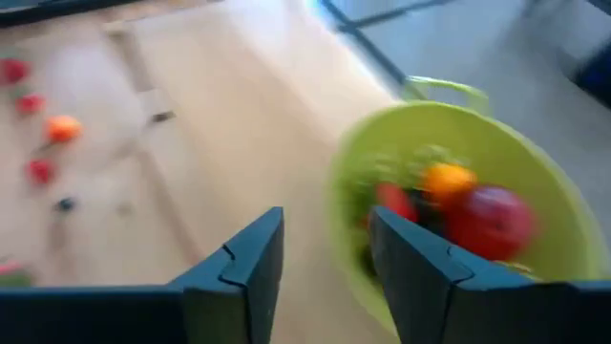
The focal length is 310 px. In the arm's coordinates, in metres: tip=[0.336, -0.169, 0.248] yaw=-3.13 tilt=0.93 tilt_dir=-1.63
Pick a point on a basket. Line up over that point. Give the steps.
Basket: pixel (449, 162)
Where the gripper would land: (300, 290)
Offset right in the image: about 0.101 m
Offset up in the image: about 0.081 m
Image right, in the arm's axes = (cos(yaw), sin(yaw)) = (cos(-3.13), sin(-3.13)) = (-1.000, -0.012)
Image up, in the arm's axes = (-sin(yaw), cos(yaw)) = (0.012, -1.000)
Move = offset right * image right + offset up * image up = 0.101 * (-1.000, -0.012) + 0.081 * (0.012, -1.000) = (-0.100, -0.082) m
Target = tip + move = (0.336, -0.169) + (-0.100, -0.082) = (0.236, -0.251) m
Length of the move = sqrt((-0.100)^2 + (-0.082)^2) = 0.129 m
Lined up already (within 0.02 m)? 0.129 >= 0.02, so no
